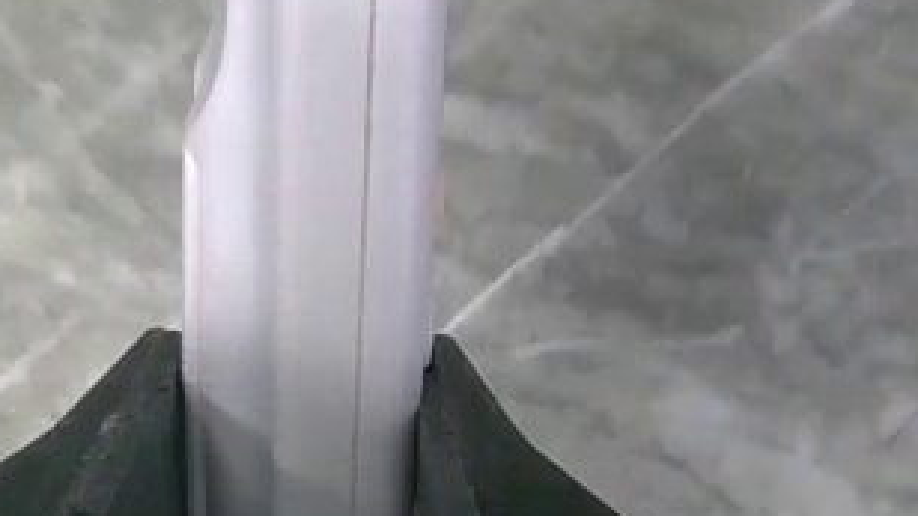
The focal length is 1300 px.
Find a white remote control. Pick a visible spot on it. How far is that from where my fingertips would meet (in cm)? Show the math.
Where the fingertips would meet: at (298, 354), depth: about 14.9 cm
White remote control: at (320, 52), depth: about 10.2 cm
Forward = object depth - fingertip depth = 10.2 - 14.9 = -4.7 cm
Right of the fingertips: about 0.4 cm
Down from the fingertips: about -3.0 cm
Total distance = sqrt(forward^2 + right^2 + down^2) = sqrt((-4.7)^2 + 0.4^2 + (-3.0)^2) = 5.6 cm
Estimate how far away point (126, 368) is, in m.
0.127
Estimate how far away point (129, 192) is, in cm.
26.0
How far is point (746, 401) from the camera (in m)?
0.261
